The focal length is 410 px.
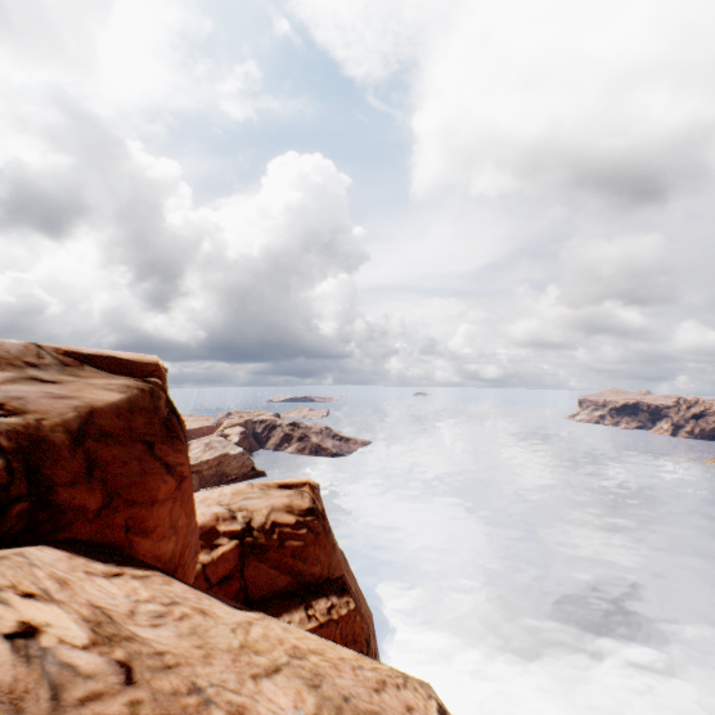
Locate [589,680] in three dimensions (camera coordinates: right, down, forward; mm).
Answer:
(20654, 28847, 36554)

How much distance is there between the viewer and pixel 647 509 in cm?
7979

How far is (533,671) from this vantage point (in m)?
37.6

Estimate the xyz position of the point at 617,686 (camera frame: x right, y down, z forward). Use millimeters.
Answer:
(22816, 28854, 35999)

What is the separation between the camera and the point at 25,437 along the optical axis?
23.5ft

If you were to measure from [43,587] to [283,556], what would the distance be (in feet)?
65.5

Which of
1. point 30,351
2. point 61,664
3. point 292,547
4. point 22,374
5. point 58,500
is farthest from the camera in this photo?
point 292,547

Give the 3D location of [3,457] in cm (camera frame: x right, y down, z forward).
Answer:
(-570, 161, 659)

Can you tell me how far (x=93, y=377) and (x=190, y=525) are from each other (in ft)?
14.6

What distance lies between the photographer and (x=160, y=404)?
36.1 ft

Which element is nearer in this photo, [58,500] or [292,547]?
[58,500]

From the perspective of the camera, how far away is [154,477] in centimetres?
913

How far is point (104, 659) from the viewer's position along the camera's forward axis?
437cm

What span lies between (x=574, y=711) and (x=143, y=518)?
137 feet

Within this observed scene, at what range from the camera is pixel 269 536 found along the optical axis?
76.0 ft

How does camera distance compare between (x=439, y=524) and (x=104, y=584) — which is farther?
(x=439, y=524)

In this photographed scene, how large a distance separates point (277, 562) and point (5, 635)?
68.5 ft

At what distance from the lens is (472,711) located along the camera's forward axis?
3324cm

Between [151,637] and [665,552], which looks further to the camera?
[665,552]

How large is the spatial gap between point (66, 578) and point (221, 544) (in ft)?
55.7

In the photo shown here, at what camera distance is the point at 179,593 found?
696cm

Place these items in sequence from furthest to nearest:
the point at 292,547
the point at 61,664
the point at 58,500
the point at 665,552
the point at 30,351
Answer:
the point at 665,552 > the point at 292,547 > the point at 30,351 > the point at 58,500 > the point at 61,664

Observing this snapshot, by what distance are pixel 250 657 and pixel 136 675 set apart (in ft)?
6.16
